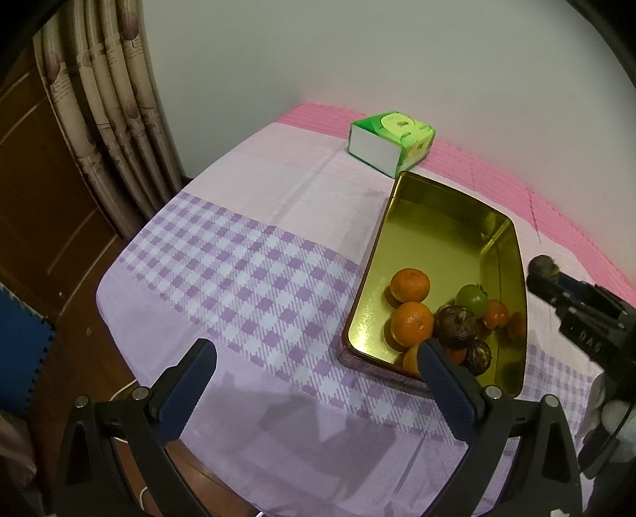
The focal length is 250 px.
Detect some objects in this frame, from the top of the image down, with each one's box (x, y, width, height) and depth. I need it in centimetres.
- green tissue box: [347, 111, 88, 67]; 30.5 cm
- gold metal tray: [339, 171, 188, 226]; 28.9 cm
- orange fruit: [390, 268, 40, 35]; 21.3 cm
- green fruit: [455, 284, 34, 34]; 20.7 cm
- red tomato: [483, 300, 27, 30]; 20.2 cm
- orange fruit: [390, 301, 44, 47]; 19.1 cm
- orange fruit: [402, 345, 17, 30]; 17.6 cm
- red tomato: [445, 348, 22, 17]; 18.2 cm

